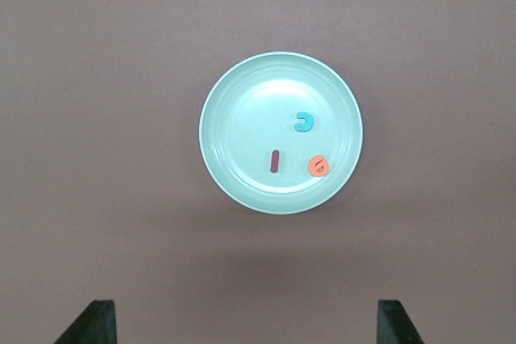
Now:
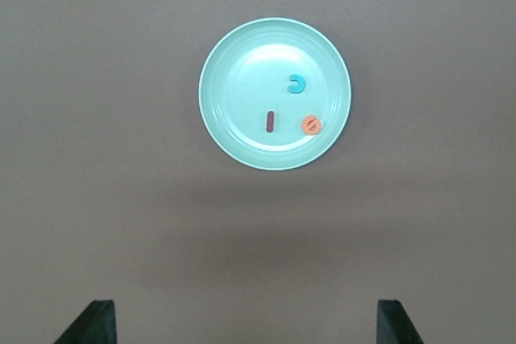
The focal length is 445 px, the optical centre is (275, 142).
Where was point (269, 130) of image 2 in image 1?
[273, 171]
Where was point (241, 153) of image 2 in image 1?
[243, 195]
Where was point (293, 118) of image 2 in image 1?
[299, 158]
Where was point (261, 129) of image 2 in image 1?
[265, 169]
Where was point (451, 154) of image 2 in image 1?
[467, 200]
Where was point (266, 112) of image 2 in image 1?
[270, 151]
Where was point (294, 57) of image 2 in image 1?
[302, 94]
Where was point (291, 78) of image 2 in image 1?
[298, 115]
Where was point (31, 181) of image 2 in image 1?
[15, 218]
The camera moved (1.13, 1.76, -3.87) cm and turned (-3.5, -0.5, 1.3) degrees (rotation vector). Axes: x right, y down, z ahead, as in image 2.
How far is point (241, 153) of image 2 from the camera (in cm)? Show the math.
Match in image 1: (243, 195)
Lens distortion: small
Corrected for the turn = (243, 195) rotated by (3.5, 0.5, -1.3) degrees = (248, 168)
Disparity in y = 168 - 153 = 15 px
Pixels from centre = 168 - 142 = 26 px
Depth = (focal length × move down - pixels from centre × move ahead) / disparity = (445 × 1.76 - 26 × (-3.87)) / 15 = (783.2 - (-100.62)) / 15 = 883.82 / 15 = 58.9 cm
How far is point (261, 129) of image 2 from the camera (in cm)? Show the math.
Match in image 1: (265, 169)
Lens distortion: small
Corrected for the turn = (265, 169) rotated by (3.5, 0.5, -1.3) degrees = (269, 142)
Disparity in y = 142 - 129 = 13 px
Pixels from centre = 142 - 142 = 0 px
Depth = (focal length × move down - pixels from centre × move ahead) / disparity = (445 × 1.76 - 0 × (-3.87)) / 13 = (783.2 - 0) / 13 = 783.2 / 13 = 60.2 cm
